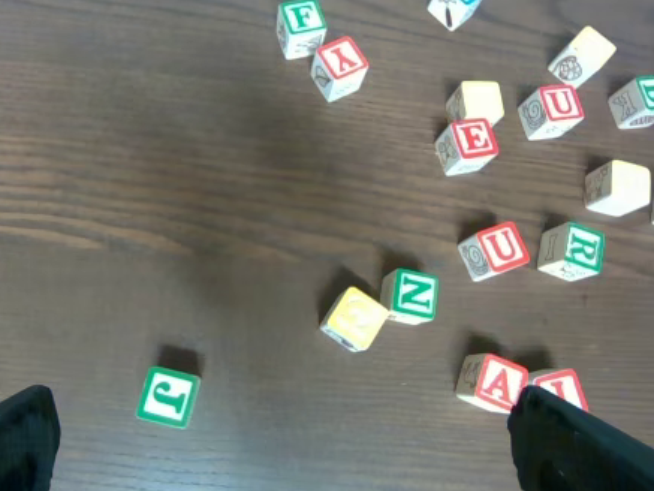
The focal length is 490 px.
How much is the distance from point x=115, y=443 to point x=609, y=476? In m, please. Number only. 0.295
How far back from the lens is point x=156, y=363? In m, please. Number only. 0.309
Point x=445, y=400 to point x=374, y=436, how far? In m, please. Number only. 0.055
Now find how far point x=53, y=38 is from point x=172, y=400. In m, please. Number only. 0.291
How far does the camera sit from point x=53, y=38? In m, please. Number only. 0.357
How far is point x=609, y=476 from where the picture was taken? In m, please. Number only. 0.070
Of point x=115, y=443 and point x=445, y=400, which has the smaller depth? point x=115, y=443
